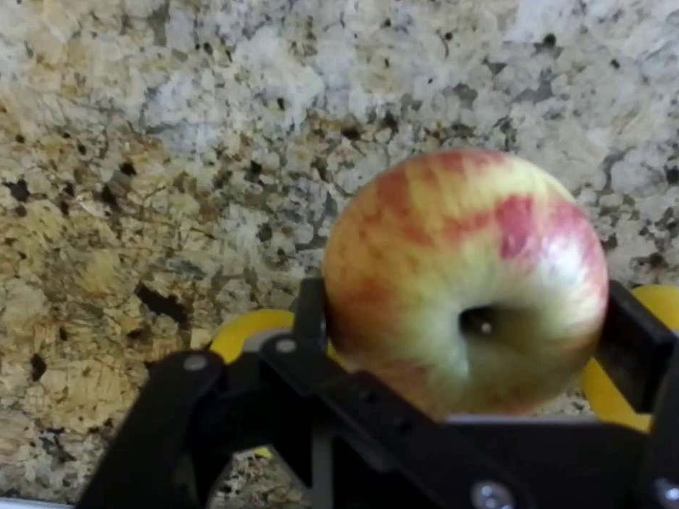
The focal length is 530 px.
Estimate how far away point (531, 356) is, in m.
0.143
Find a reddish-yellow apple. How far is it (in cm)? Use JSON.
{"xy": [467, 266], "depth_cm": 13.0}
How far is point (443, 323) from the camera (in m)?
0.137
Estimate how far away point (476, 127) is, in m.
0.221
